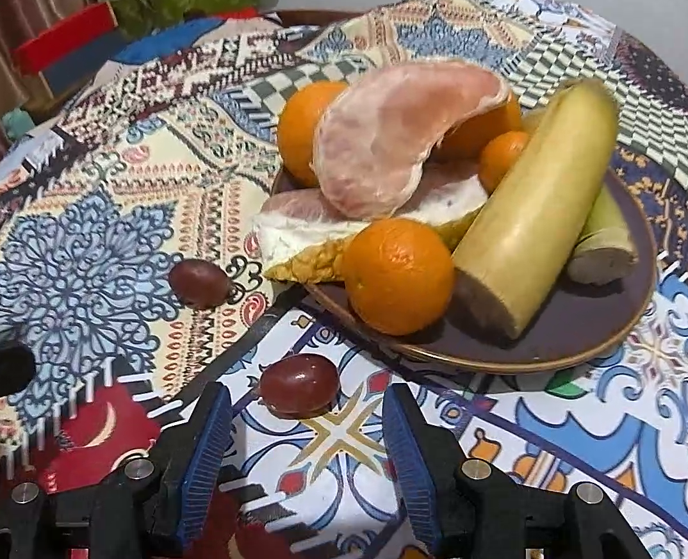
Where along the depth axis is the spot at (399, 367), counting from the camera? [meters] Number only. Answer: 0.142
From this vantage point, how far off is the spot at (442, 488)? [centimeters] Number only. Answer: 7.4
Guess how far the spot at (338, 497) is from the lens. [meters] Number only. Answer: 0.111
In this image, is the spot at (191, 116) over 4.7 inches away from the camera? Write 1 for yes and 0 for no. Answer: 1
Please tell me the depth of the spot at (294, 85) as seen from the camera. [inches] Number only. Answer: 10.3
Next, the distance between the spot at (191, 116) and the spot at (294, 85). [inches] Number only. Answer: 3.1
